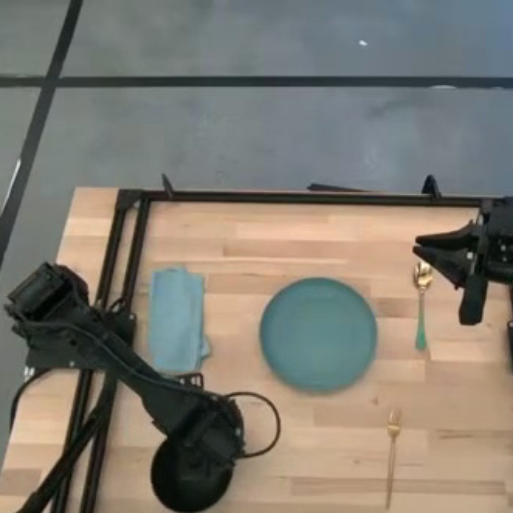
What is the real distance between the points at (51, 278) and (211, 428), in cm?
31.7
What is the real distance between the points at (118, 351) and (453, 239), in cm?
47.8
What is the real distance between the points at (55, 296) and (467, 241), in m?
0.568
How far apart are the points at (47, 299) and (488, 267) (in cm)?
59.0
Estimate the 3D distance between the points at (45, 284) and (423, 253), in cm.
51.4
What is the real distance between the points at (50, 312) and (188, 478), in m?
0.355
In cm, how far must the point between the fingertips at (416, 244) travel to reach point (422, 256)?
2.0
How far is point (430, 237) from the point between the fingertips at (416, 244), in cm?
2.0
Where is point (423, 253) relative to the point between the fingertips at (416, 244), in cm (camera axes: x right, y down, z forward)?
0.7, 1.4, -1.4
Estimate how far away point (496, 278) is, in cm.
64.1
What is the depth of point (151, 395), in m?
0.685
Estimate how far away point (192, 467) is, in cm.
83.3
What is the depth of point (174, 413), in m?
0.694
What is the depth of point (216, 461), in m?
0.749
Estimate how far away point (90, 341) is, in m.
0.650
